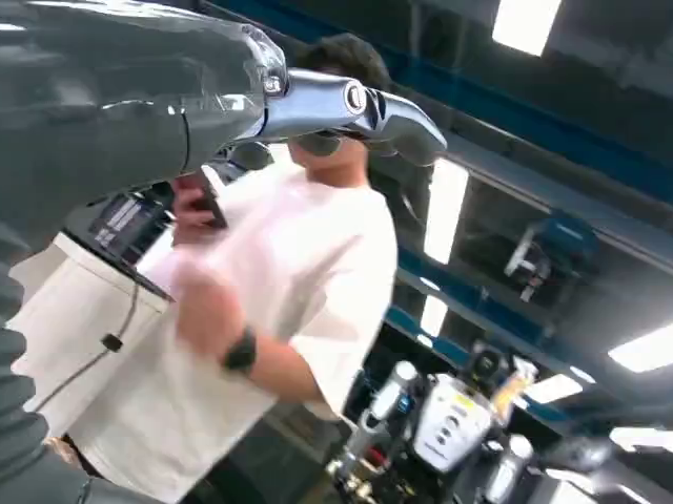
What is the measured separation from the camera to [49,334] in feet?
1.705

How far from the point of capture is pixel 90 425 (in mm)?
667

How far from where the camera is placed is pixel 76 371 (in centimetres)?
58.0

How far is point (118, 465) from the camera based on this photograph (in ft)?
2.153

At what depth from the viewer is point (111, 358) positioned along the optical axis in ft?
2.049
